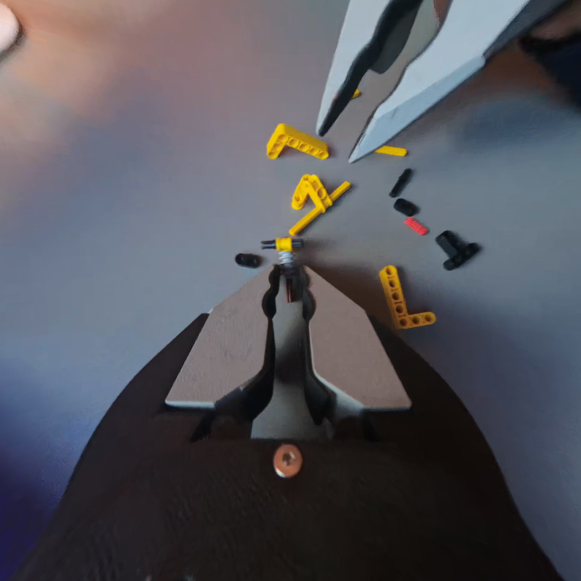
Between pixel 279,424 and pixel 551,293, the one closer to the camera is pixel 279,424.
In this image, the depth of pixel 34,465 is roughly 5 inches.
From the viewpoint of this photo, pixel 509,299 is 6 inches away.
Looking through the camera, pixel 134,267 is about 6 inches away.
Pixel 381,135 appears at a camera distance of 5 inches.
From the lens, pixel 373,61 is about 5 inches away.
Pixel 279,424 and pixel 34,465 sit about 5 inches from each other.
